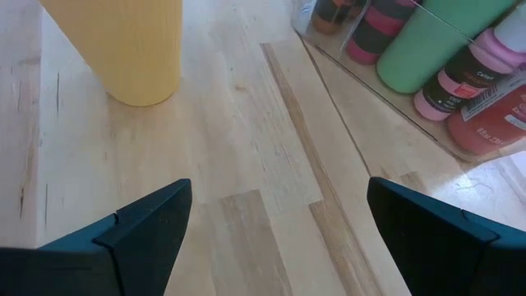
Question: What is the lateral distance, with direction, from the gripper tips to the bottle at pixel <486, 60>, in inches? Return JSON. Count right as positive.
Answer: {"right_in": 5.7}

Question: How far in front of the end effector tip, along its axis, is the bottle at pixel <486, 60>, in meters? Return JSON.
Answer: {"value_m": 0.098}

